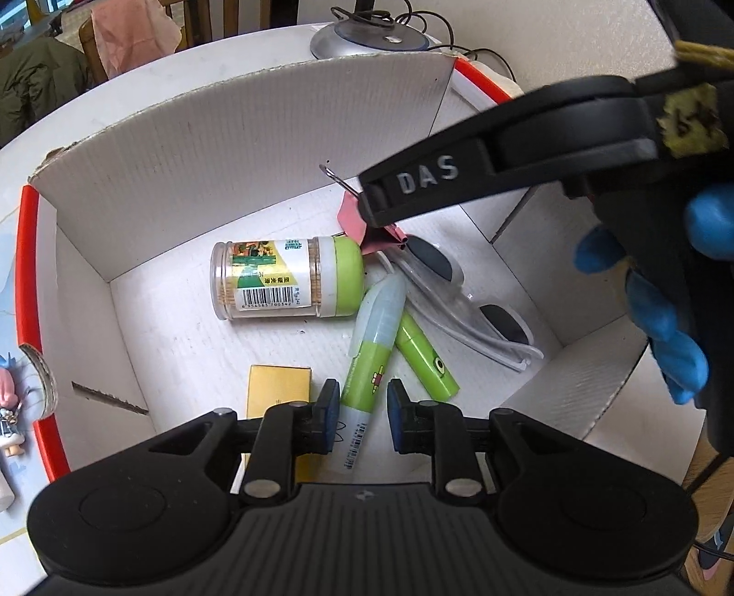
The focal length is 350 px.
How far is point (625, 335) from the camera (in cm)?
14.2
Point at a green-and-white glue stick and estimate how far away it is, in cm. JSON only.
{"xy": [380, 311], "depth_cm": 18.2}
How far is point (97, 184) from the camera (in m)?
0.13
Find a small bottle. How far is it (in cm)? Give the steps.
Pixel: (317, 276)
Endpoints: (210, 280), (364, 275)
Size in pixels = √((364 − 210)² + (280 − 275)²) = 154 px
True size ≈ 8.0 cm
Distance from the camera = focal length × true size ÷ size in pixels = 350 × 8.0 ÷ 154 = 18.2 cm
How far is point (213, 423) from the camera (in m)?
0.09
